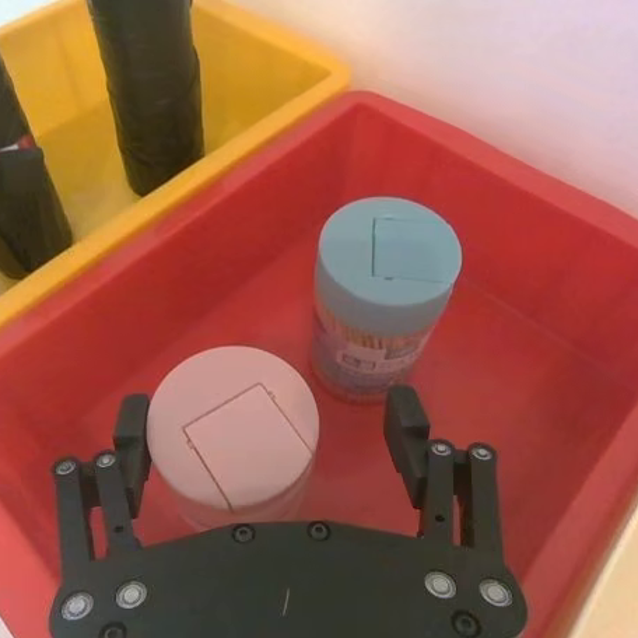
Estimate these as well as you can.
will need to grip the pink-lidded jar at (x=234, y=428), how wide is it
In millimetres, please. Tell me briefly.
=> My estimate is 50 mm.
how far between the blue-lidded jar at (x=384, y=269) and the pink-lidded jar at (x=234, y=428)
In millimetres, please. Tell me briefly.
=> About 72 mm, straight-line.
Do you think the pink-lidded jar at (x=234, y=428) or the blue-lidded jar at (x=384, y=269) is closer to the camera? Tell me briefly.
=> The pink-lidded jar, I think.
